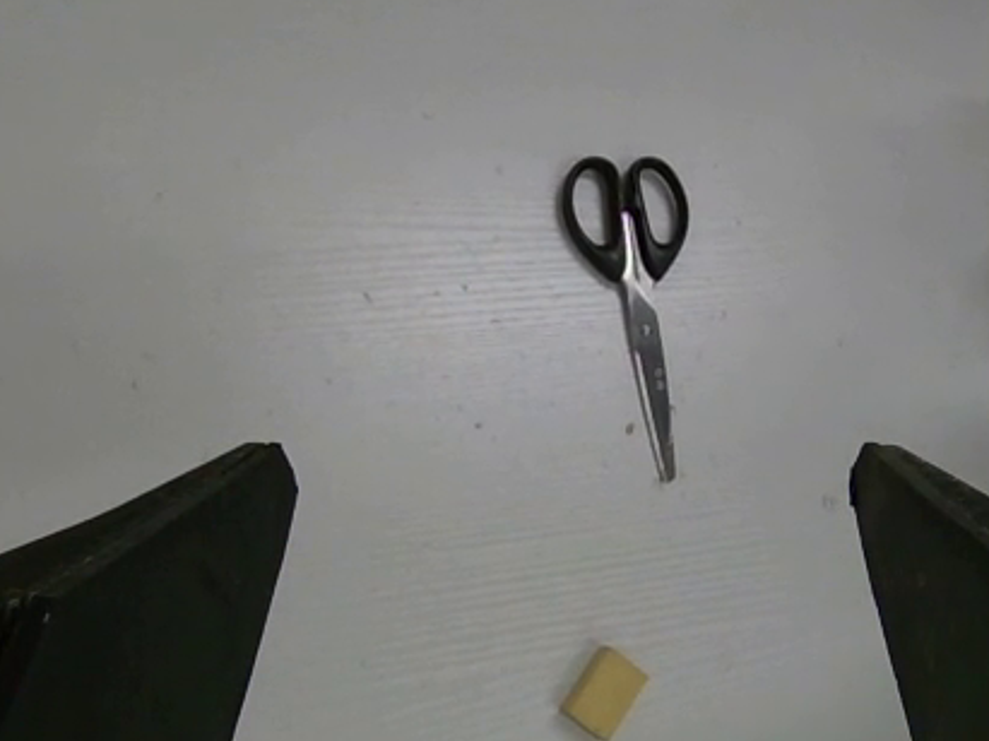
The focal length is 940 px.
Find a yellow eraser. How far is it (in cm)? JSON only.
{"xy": [605, 694], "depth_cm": 38.9}
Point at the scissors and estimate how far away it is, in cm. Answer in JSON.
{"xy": [629, 251], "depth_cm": 45.3}
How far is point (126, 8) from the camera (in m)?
0.400
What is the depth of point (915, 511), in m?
0.123
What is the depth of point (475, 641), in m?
0.386
